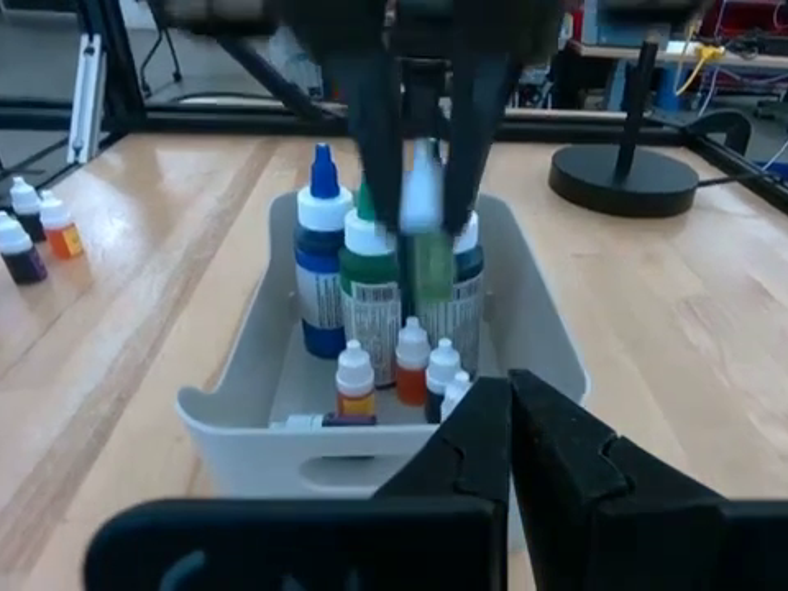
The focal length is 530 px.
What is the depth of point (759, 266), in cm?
44.1
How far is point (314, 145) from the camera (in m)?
0.64
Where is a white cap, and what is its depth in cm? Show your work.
Position in the image: (352, 361)
Edge pixels: (355, 340), (355, 396)
Apparent span = 396 - 340 = 56 px
Actual span ≈ 2.6 cm
Distance = focal length × actual span / apparent span = 530 × 2.6 / 56 = 24.6 cm
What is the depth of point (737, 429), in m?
0.28
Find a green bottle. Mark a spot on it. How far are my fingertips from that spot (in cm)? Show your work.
Where the fingertips would meet: pixel (508, 387), depth ≈ 10.9 cm
Green bottle: pixel (371, 296), depth ≈ 25.1 cm
Forward = object depth - fingertip depth = 25.1 - 10.9 = 14.2 cm
Right of the fingertips ≈ -5.0 cm
Down from the fingertips ≈ -1.9 cm
Straight-line distance = √(forward² + right² + down²) = √(14.2² + (-5.0)² + (-1.9)²) = 15.2 cm
